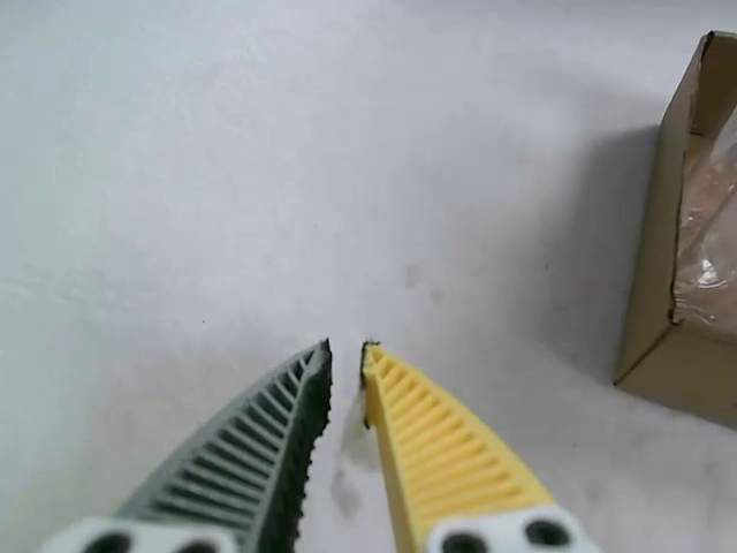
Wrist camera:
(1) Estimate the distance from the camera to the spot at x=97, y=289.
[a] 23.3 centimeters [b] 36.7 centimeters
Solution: [a] 23.3 centimeters
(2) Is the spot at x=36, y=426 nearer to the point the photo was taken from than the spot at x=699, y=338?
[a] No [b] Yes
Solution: [a] No
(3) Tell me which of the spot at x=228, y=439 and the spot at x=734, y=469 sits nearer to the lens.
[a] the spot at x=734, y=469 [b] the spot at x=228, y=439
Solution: [b] the spot at x=228, y=439
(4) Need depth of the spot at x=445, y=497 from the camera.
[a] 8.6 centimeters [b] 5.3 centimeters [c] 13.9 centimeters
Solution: [a] 8.6 centimeters
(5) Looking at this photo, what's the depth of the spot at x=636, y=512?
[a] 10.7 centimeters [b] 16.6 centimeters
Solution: [b] 16.6 centimeters
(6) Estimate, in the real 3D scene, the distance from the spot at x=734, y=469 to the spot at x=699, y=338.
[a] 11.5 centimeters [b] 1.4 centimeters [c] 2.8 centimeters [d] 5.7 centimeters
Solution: [d] 5.7 centimeters
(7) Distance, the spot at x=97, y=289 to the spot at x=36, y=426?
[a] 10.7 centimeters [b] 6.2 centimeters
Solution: [b] 6.2 centimeters
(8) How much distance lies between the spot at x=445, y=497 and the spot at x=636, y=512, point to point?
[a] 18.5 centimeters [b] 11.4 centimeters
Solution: [b] 11.4 centimeters
